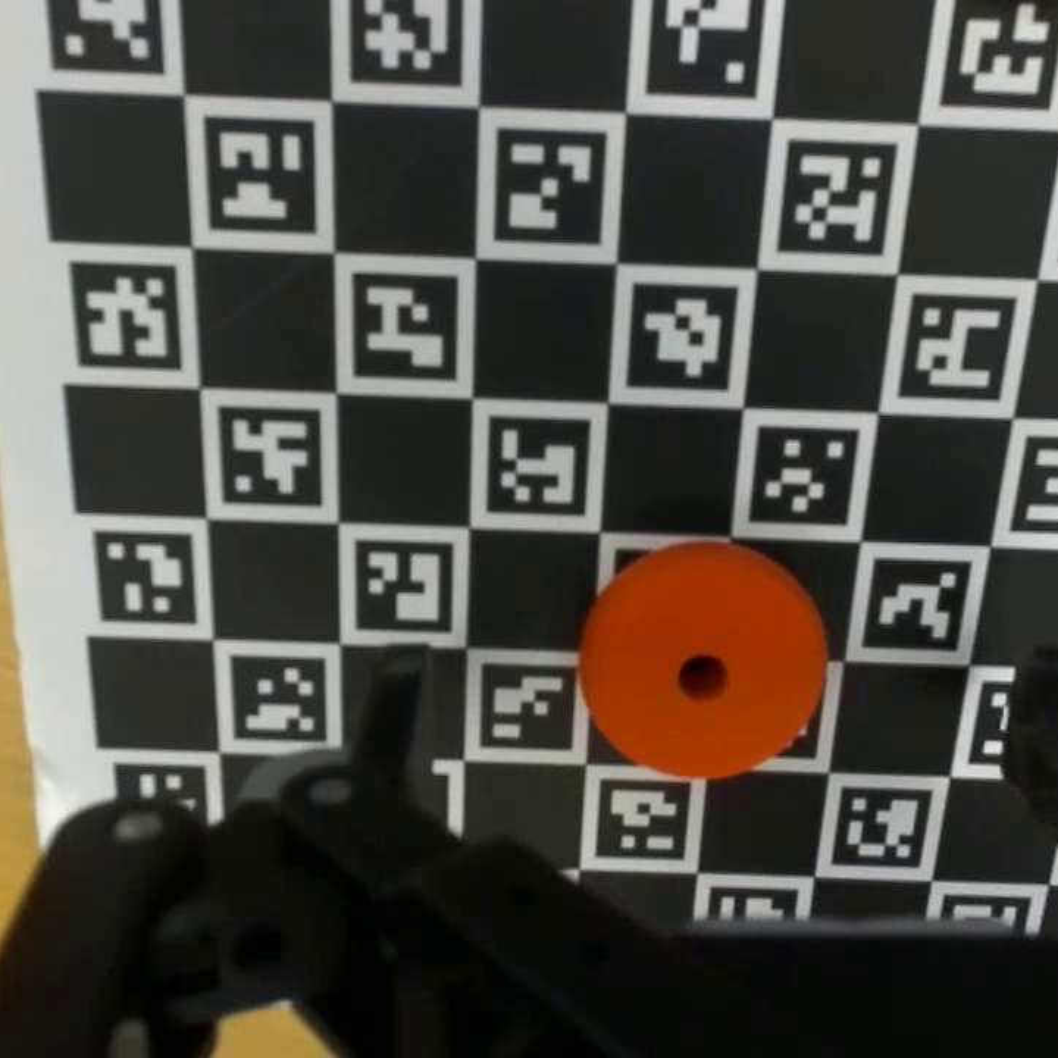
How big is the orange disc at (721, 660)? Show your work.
True size ≈ 3.7 cm
Edge pixels: (579, 660), (828, 660)
Size in the image = 828 - 579 = 249 px
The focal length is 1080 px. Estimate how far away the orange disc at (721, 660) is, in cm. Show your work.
Distance = focal length × true size / size in the image = 1080 × 3.7 / 249 = 16.0 cm
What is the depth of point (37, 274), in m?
0.152
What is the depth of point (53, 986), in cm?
8.6
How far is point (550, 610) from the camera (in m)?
0.167
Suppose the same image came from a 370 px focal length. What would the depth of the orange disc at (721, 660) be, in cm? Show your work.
Distance = focal length × true size / size in the image = 370 × 3.7 / 249 = 5.5 cm
